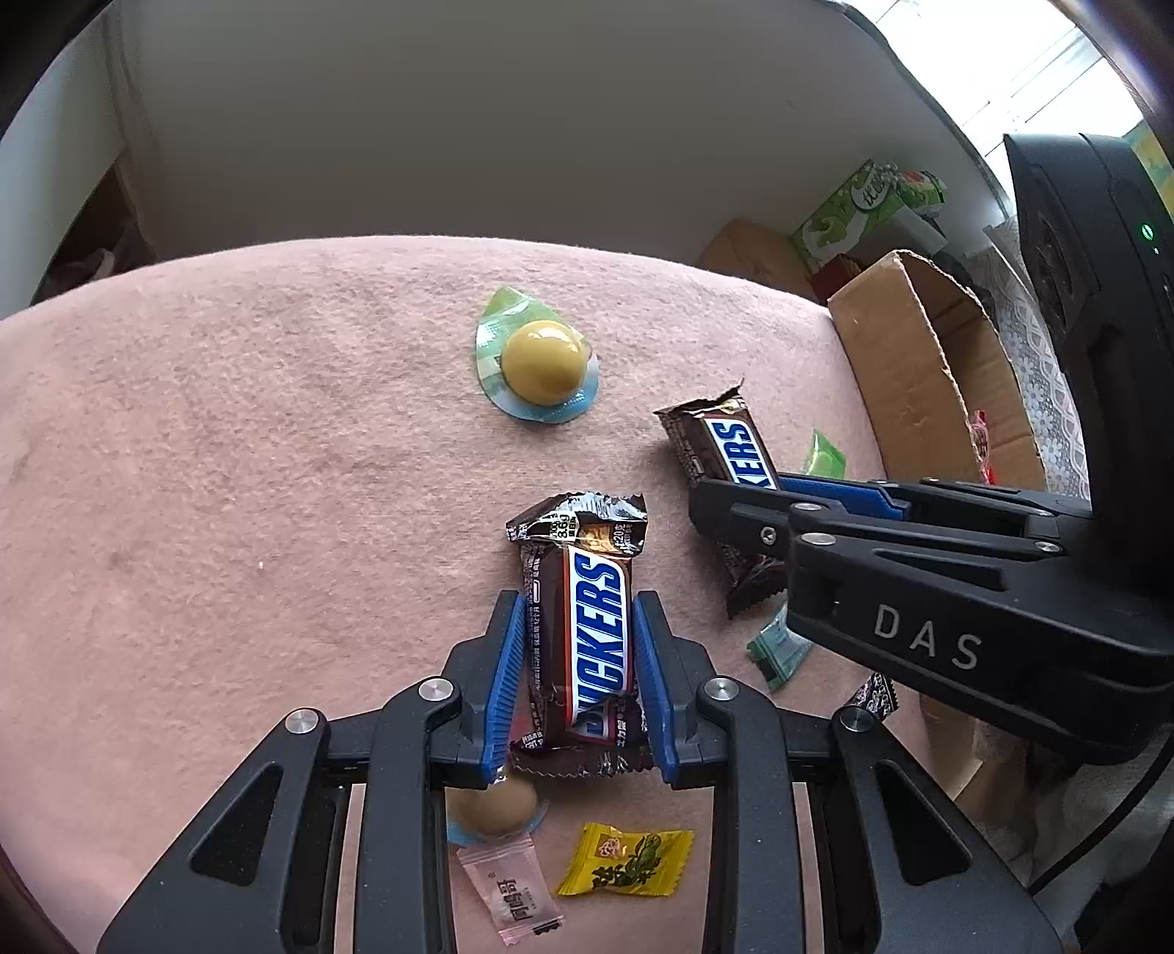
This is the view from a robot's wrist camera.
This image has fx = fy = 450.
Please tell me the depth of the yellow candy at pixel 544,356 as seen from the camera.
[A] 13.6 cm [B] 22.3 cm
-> A
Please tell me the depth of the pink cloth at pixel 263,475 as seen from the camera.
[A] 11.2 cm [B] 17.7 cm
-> A
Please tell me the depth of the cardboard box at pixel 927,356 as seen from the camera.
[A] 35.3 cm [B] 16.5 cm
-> B
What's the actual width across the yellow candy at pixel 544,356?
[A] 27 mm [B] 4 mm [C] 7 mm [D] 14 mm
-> A
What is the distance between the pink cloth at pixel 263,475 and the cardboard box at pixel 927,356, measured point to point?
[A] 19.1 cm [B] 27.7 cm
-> B
